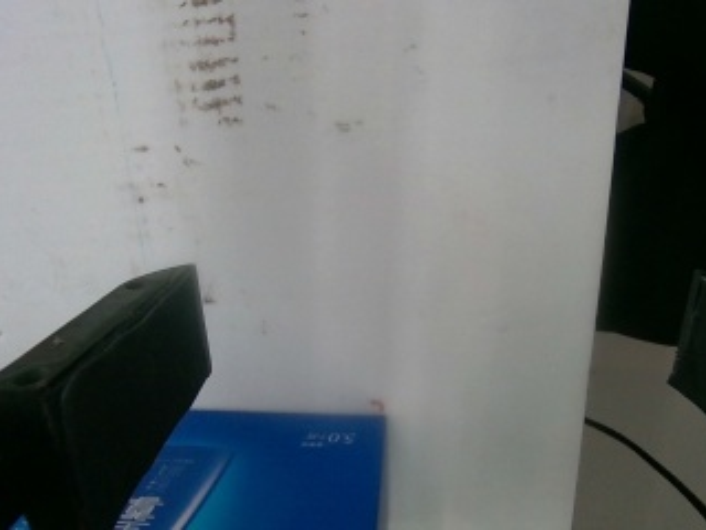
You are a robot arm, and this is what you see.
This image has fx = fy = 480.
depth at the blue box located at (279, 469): 28.9 centimetres
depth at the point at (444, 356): 32.2 centimetres
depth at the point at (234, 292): 32.6 centimetres
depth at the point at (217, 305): 32.9 centimetres
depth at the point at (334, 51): 27.8 centimetres
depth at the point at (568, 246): 29.3 centimetres
